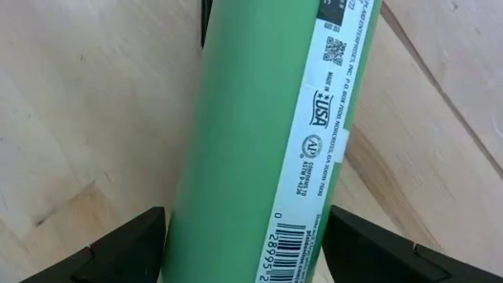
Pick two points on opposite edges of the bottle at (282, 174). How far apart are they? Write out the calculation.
Real size ≈ 4.2 cm
Edge pixels: (187, 156), (334, 184)
Size in pixels = √((334 − 187)² + (184 − 156)²) = 150 px
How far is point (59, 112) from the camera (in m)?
0.13
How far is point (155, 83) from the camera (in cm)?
12.7
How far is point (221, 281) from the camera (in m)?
0.08
